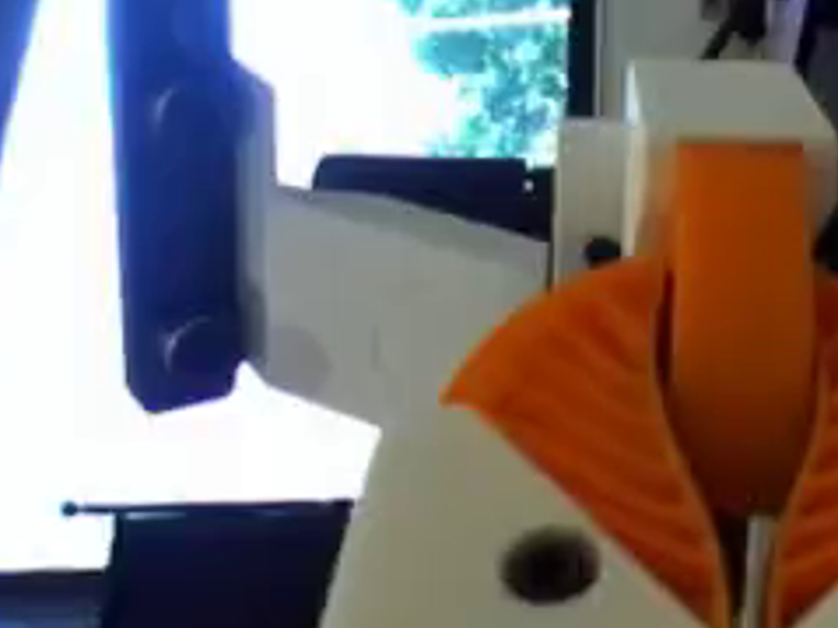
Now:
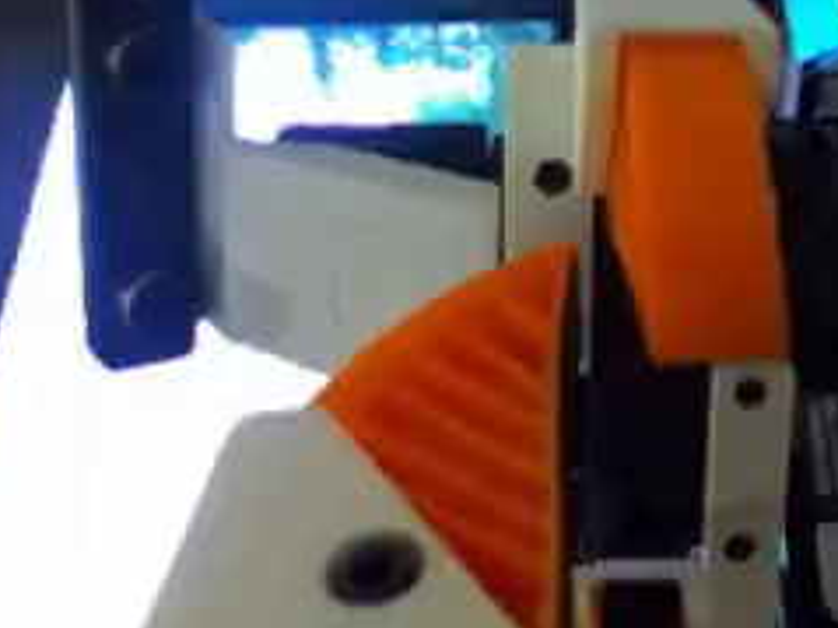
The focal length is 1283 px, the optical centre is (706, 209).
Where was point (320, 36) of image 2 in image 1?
out of view
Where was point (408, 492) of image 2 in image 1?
on the gripper
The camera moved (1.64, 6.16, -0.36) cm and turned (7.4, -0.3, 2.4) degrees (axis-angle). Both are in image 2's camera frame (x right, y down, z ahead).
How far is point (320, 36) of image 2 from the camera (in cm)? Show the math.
Same point in image 1: out of view, so can't triangulate
Depth by eye ≈ 331.7 cm
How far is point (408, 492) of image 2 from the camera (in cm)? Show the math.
Same point in image 1: it moves with the camera, so can't triangulate
Depth by eye ≈ 12.5 cm
